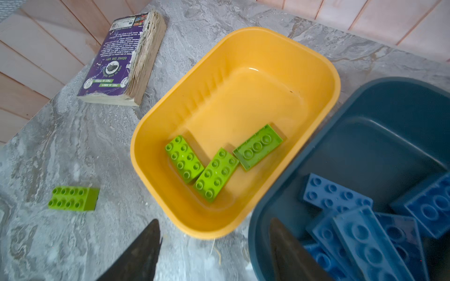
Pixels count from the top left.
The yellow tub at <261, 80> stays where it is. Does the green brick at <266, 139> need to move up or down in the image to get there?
Up
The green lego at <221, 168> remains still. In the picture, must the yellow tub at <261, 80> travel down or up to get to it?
Down
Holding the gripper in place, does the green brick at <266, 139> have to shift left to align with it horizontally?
Yes
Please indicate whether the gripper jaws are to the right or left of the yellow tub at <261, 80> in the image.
Left
